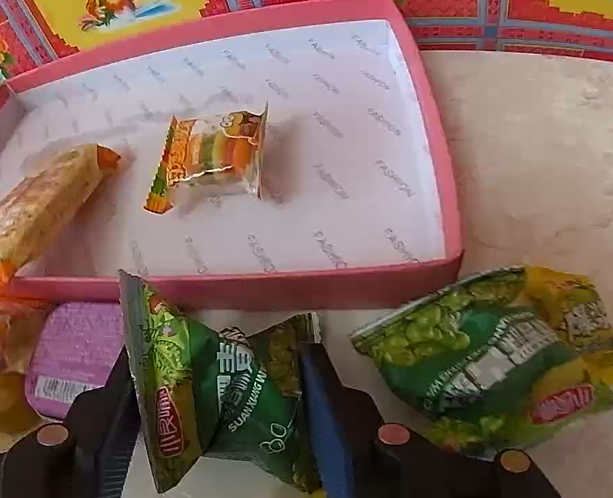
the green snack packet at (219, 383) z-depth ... 99 millimeters
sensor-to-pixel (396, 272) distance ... 117 millimeters
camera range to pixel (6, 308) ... 136 millimeters
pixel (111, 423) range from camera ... 77 millimeters
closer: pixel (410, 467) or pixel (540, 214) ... pixel (410, 467)
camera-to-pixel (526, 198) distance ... 158 millimeters
